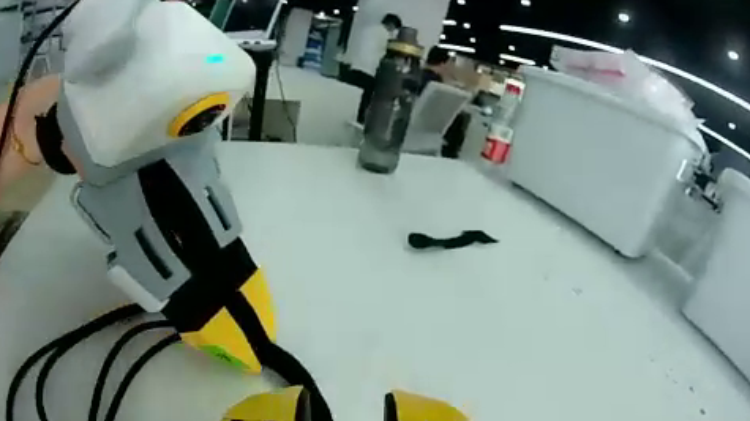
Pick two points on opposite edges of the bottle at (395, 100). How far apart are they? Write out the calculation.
Real size ≈ 6.5 cm
Endpoints: (372, 95), (412, 105)
Size in the image = sqrt((412 - 372)^2 + (105 - 95)^2) = 41 px
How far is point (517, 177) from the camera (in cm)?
68.1
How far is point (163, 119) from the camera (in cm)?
9.7
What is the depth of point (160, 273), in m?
0.133
